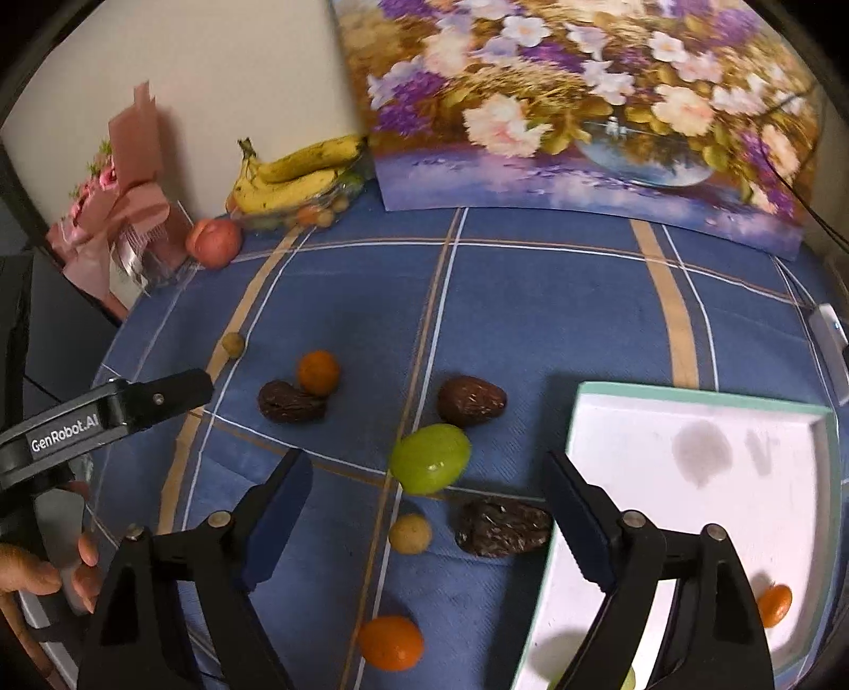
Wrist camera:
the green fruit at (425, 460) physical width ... 0.047 meters
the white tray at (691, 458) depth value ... 0.161 meters
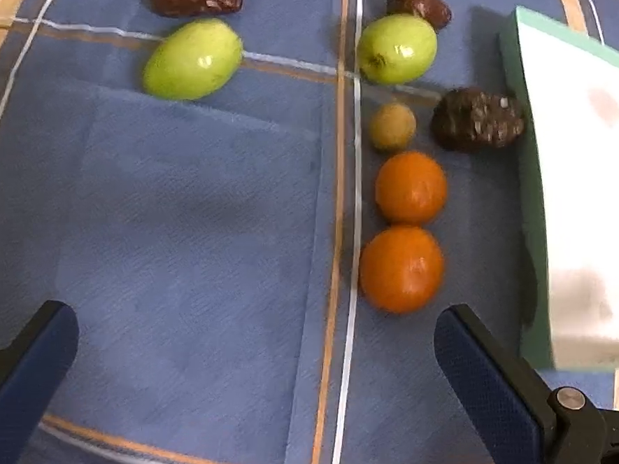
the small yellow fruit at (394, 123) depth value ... 0.204 meters
